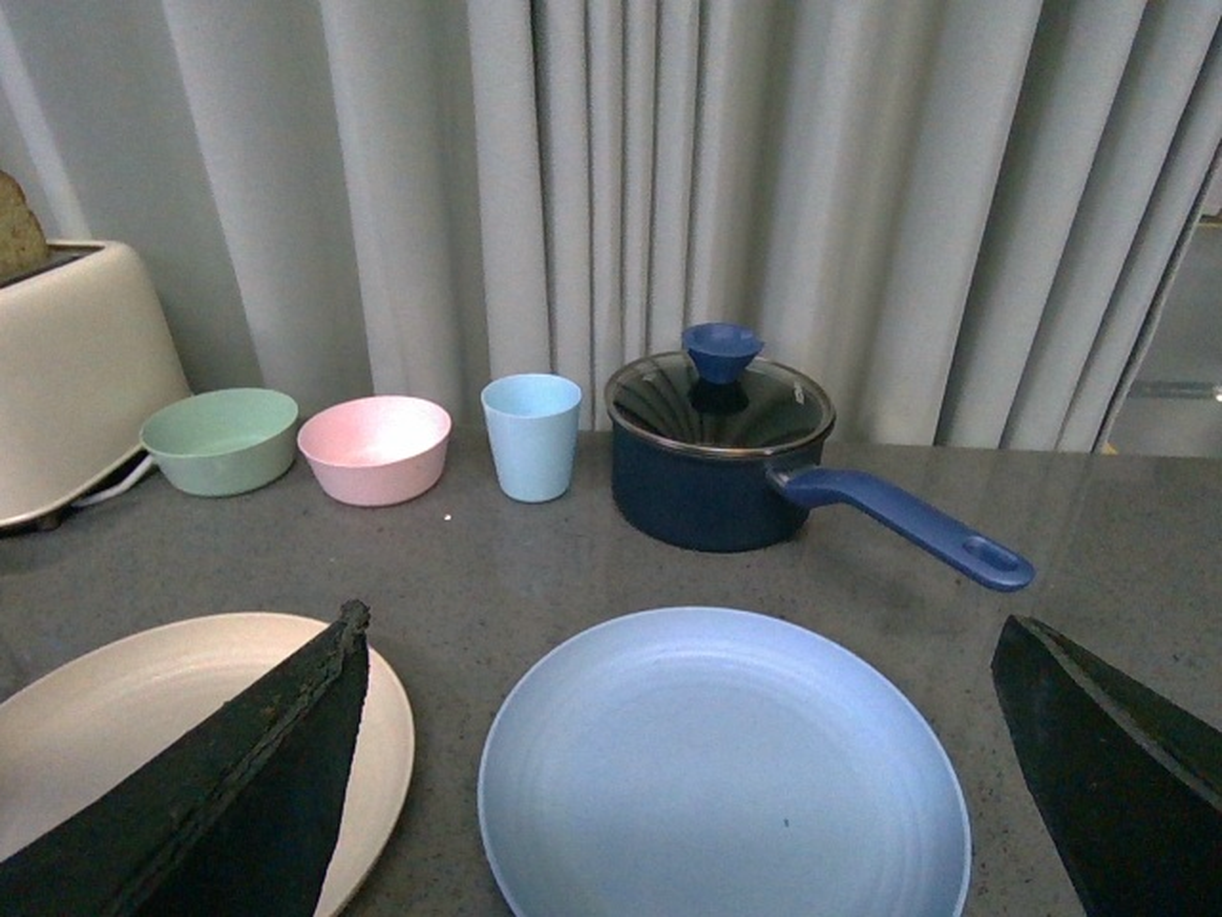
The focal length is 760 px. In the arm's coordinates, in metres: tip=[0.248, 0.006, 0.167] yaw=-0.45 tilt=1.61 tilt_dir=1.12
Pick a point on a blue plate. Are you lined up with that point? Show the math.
Blue plate: at (724, 774)
Spot straight below the gripper: below the image
Gap right in the image ≈ 0.045 m
Gap up in the image ≈ 0.188 m
Image right, in the arm's axes = (cos(yaw), sin(yaw)) = (cos(-0.45), sin(-0.45)) = (0.900, -0.435)
Image up, in the arm's axes = (-sin(yaw), cos(yaw)) = (0.435, 0.900)
Move = gap right × image right + gap up × image up = 0.045 × (0.900, -0.435) + 0.188 × (0.435, 0.900) = (0.122, 0.150) m
New position = tip + move = (0.248, 0.006) + (0.122, 0.150) = (0.370, 0.156) m
Distance to move = √(0.122² + 0.150²) = 0.193 m
Lined up (within 0.02 m)? 0.193 ≥ 0.02, so no
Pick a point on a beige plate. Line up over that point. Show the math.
Beige plate: at (134, 677)
Spot straight below the gripper: below the image
Gap right in the image ≈ -0.275 m
Gap up in the image ≈ 0.236 m
Image right, in the arm's axes = (cos(yaw), sin(yaw)) = (cos(-0.45), sin(-0.45)) = (0.900, -0.435)
Image up, in the arm's axes = (-sin(yaw), cos(yaw)) = (0.435, 0.900)
Move = gap right × image right + gap up × image up = -0.275 × (0.900, -0.435) + 0.236 × (0.435, 0.900) = (-0.145, 0.332) m
New position = tip + move = (0.248, 0.006) + (-0.145, 0.332) = (0.103, 0.338) m
Distance to move = √((-0.145)² + 0.332²) = 0.362 m
Lined up to begin with (within 0.02 m)? 0.362 ≥ 0.02, so no
